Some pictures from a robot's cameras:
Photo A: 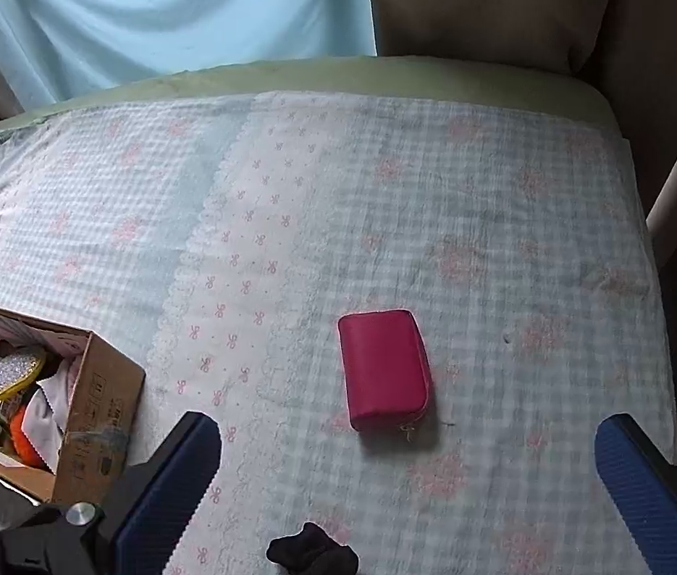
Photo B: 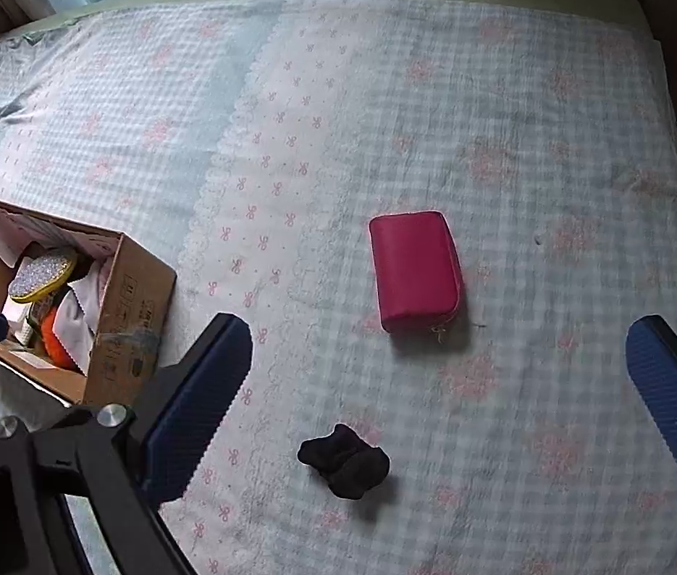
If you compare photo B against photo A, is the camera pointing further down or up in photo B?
down
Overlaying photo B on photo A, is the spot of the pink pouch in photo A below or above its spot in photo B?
below
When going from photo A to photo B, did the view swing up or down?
down
